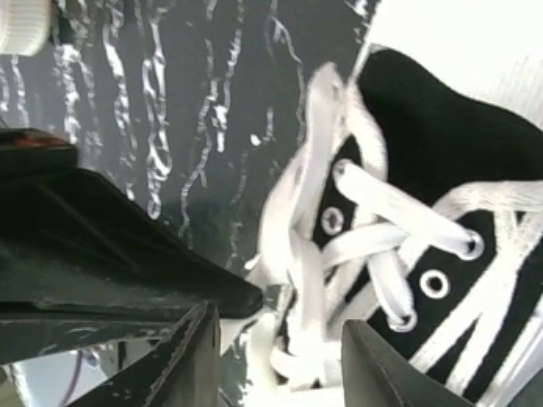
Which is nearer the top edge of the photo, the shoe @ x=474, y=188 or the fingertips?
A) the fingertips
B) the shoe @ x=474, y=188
B)
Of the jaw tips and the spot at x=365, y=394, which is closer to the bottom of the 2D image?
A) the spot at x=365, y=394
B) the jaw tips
A)
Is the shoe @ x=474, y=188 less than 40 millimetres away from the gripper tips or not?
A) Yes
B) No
B)
